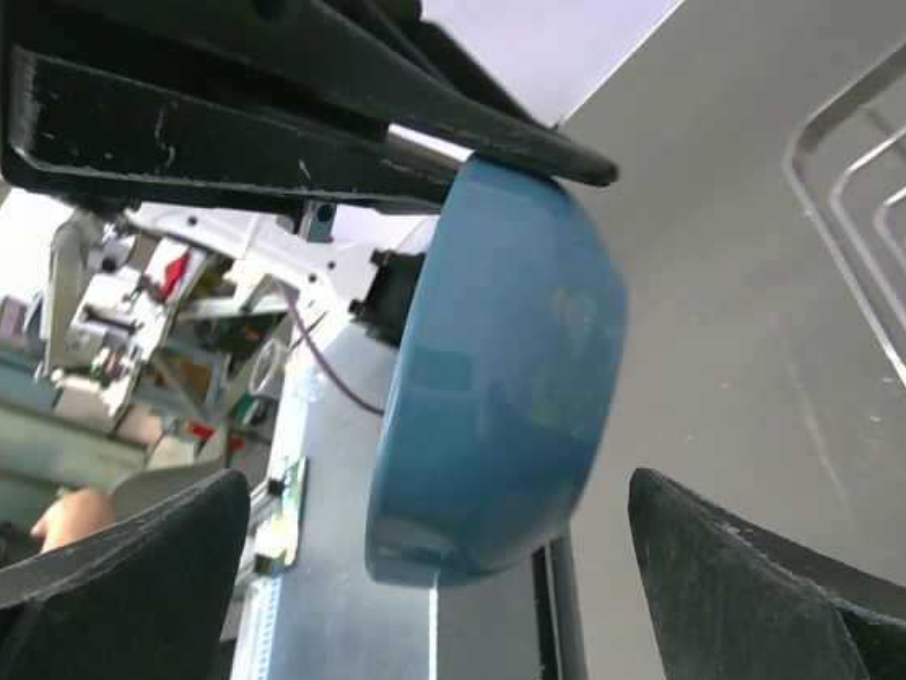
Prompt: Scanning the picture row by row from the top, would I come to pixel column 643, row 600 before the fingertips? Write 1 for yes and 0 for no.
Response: 0.

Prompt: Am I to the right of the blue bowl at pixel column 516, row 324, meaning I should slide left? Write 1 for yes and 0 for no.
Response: 0

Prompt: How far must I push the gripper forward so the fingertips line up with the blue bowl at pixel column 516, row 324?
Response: ~11 mm.

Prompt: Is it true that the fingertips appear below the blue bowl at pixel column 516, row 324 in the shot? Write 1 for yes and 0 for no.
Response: 1.

